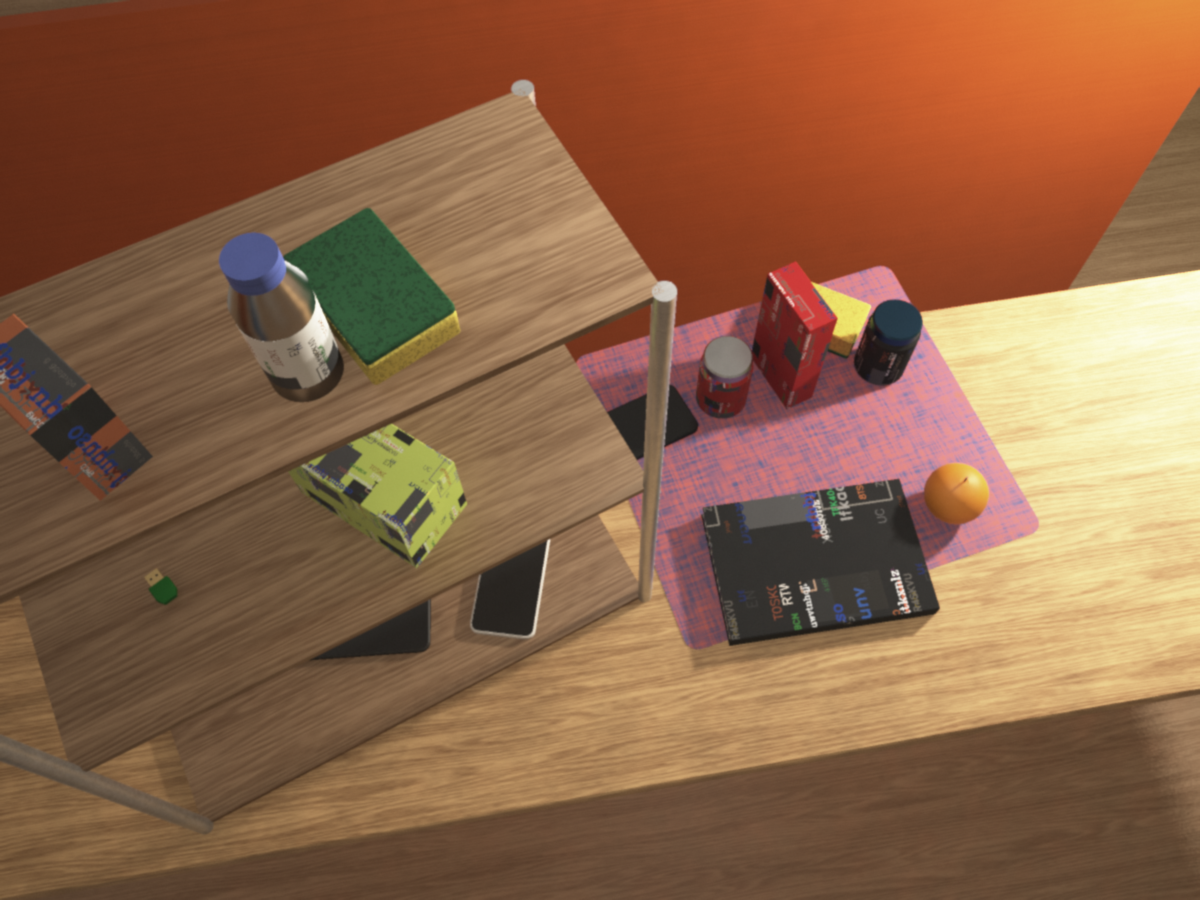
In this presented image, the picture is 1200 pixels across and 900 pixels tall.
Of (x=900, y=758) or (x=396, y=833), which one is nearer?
(x=396, y=833)

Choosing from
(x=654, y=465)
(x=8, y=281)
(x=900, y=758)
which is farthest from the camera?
(x=900, y=758)

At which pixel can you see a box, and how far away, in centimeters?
(64, 412), 52.4 centimeters

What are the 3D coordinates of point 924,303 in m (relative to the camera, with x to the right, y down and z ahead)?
(0.595, -0.268, 1.908)

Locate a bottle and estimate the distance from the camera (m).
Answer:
(280, 319), 0.544 m

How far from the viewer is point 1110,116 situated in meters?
1.533

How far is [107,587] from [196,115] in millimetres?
656

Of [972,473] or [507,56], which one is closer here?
[972,473]

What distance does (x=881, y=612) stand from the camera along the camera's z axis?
43.92 inches

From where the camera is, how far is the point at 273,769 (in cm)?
106.5

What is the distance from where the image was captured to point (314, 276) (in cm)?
61.9

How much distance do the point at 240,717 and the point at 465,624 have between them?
25.1 centimetres

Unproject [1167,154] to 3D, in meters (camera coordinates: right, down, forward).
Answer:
(1.343, -0.699, 2.463)

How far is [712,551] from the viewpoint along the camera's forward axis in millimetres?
1151

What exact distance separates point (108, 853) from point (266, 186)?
826mm

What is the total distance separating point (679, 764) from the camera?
106.8 cm

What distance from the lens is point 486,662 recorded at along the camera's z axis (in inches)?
43.79

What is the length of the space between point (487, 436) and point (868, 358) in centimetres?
52.7

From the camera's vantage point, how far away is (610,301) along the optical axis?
0.642 meters
